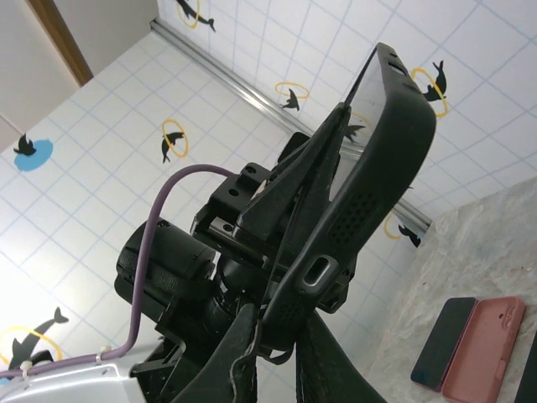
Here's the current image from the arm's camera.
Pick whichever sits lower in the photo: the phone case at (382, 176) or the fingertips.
the fingertips
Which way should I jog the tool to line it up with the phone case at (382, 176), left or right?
right
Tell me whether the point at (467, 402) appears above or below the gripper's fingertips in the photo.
below
